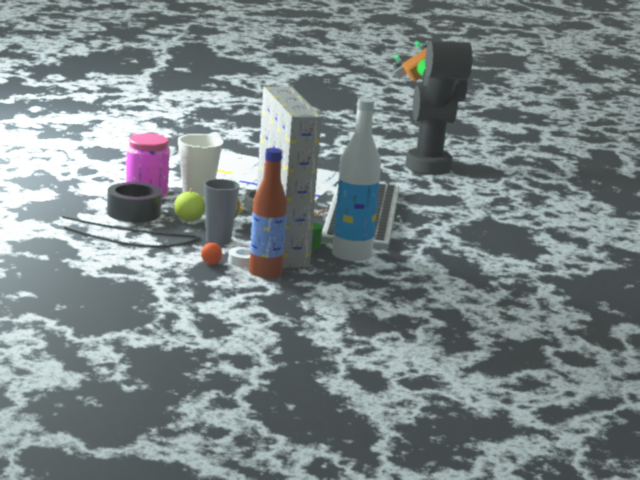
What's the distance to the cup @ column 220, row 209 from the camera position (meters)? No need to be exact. 2.8 metres
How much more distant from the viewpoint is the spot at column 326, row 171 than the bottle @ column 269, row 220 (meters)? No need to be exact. 0.6 metres
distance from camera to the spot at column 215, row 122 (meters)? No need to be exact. 3.6 metres
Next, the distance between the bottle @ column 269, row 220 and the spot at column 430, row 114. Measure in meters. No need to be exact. 0.8 metres
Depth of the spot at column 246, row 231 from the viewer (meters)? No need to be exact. 2.9 metres
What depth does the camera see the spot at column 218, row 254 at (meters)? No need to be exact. 2.7 metres
